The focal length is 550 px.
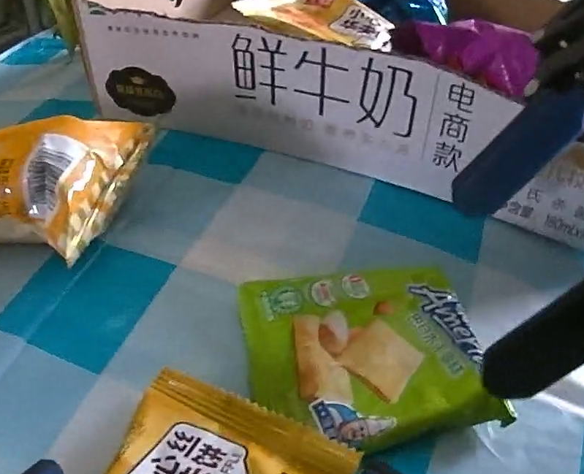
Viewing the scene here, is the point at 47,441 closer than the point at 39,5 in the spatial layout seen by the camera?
Yes

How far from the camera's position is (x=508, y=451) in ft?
0.53

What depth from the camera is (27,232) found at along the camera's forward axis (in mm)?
197

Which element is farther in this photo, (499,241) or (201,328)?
(499,241)

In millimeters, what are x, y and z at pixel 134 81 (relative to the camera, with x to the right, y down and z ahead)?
(-77, -82, 265)

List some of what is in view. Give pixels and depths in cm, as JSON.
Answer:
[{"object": "cardboard box", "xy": [292, 91], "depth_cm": 23.9}, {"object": "green cracker packet", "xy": [365, 353], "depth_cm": 17.0}, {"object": "orange-yellow packet", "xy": [20, 186], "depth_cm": 17.9}]

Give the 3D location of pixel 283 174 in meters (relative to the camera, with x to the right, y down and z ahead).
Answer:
(-0.003, -0.029, 0.255)

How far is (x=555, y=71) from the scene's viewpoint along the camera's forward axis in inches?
5.77

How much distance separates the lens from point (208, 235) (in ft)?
0.73

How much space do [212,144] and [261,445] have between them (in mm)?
167

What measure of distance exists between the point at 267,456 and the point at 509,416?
80 mm

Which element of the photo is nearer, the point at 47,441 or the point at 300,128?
the point at 47,441

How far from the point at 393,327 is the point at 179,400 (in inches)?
2.89

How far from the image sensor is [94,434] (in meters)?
0.15

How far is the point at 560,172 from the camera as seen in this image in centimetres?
21.2

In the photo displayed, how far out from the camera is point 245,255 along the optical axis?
0.21m

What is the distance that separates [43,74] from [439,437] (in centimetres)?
36.3

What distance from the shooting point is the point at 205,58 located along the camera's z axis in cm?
24.1
